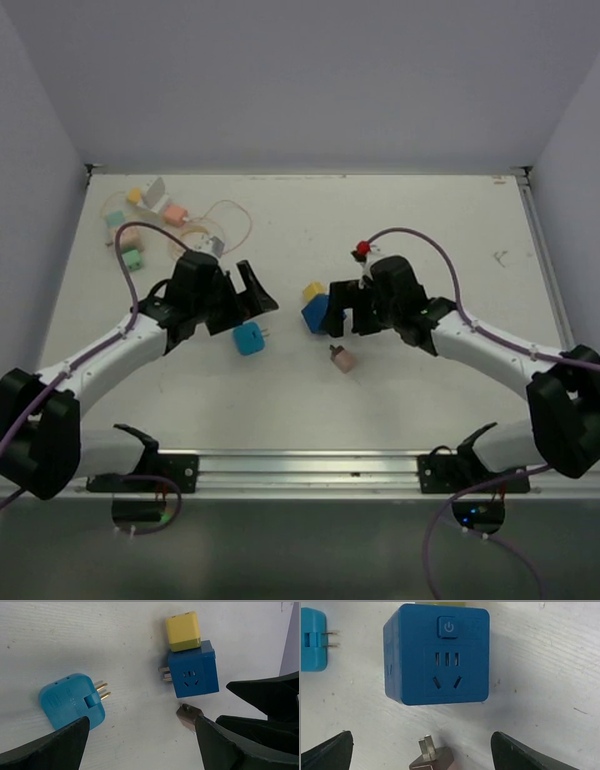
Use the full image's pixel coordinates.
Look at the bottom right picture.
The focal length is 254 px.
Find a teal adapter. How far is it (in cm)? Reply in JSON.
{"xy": [303, 639], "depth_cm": 25.8}
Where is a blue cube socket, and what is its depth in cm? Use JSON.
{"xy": [437, 656], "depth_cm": 15.2}
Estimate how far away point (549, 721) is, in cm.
19.3
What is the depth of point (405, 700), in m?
0.148
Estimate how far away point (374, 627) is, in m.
0.242
